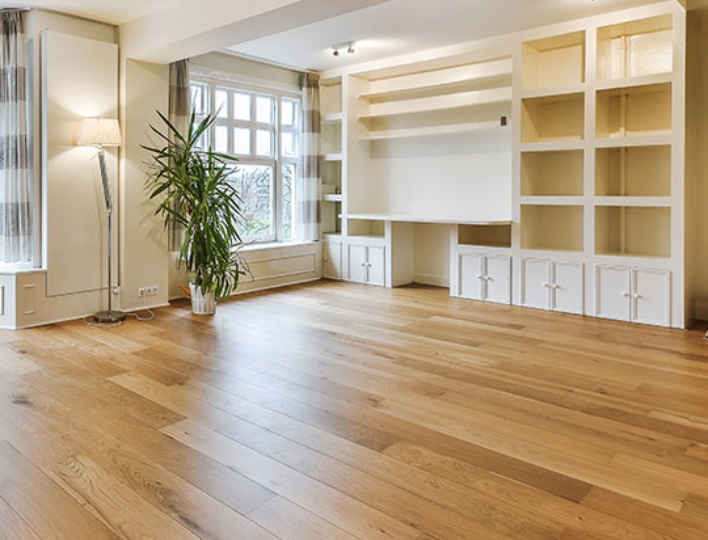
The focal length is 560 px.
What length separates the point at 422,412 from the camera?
2.98 metres

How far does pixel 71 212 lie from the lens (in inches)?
183

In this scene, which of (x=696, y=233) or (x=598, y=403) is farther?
(x=696, y=233)

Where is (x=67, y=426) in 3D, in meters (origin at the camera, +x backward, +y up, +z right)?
(-2.62, -0.76, -1.40)

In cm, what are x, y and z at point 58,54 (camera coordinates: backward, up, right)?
(-444, 186, -255)

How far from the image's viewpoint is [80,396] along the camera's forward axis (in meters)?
3.00

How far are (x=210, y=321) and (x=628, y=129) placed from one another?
4.34 metres

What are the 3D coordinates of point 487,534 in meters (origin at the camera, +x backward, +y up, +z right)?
(-1.96, -0.86, 0.43)

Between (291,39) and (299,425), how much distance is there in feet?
13.5

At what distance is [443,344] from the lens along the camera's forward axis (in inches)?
171

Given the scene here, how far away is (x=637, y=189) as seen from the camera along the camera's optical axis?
5611 millimetres

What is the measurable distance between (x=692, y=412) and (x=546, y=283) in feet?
8.64

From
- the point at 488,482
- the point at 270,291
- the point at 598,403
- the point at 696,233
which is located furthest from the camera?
the point at 270,291

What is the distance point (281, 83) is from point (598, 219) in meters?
3.86

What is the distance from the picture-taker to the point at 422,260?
7226 millimetres

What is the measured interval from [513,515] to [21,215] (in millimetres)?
4427

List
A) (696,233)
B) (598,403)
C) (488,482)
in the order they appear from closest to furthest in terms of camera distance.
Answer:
(488,482), (598,403), (696,233)

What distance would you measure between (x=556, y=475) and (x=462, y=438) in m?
0.43

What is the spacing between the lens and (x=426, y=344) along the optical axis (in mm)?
4325

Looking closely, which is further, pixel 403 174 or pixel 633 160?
pixel 403 174

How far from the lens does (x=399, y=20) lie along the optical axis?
16.2 ft

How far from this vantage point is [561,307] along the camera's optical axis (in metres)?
5.62

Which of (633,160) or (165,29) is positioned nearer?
(165,29)
